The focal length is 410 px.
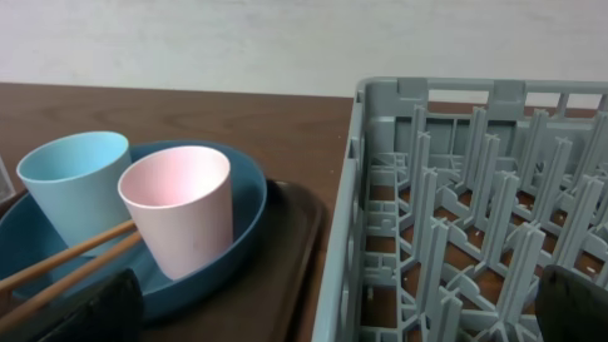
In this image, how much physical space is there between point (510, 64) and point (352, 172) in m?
0.388

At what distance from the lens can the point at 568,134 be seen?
1.244ft

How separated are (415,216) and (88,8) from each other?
579mm

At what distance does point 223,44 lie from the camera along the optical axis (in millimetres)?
603

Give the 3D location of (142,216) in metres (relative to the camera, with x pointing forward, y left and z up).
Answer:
(0.269, 0.103, -0.029)

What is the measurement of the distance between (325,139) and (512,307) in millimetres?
300

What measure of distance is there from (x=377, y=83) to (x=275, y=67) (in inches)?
9.92

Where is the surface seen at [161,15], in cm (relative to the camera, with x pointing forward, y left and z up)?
(60.1, 20.9, 22.9)

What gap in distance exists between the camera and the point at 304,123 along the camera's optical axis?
0.542 m

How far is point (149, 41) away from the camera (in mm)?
630

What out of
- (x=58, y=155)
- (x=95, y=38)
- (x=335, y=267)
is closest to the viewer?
(x=335, y=267)

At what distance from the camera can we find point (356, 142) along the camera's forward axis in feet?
0.959

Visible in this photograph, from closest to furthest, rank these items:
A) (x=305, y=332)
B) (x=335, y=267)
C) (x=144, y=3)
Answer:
(x=335, y=267)
(x=305, y=332)
(x=144, y=3)

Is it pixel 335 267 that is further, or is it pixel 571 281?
pixel 335 267

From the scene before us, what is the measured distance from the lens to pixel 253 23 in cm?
57.5

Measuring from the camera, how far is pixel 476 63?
20.98 inches

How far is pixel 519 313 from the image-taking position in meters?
0.254

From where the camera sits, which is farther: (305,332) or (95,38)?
(95,38)

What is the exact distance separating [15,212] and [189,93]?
1.168ft

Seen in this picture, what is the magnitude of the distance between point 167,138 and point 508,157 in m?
0.401

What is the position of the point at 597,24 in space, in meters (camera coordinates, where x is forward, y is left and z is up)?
(0.474, -0.366, 0.183)

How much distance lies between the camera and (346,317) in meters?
0.200

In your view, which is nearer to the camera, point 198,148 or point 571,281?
point 571,281
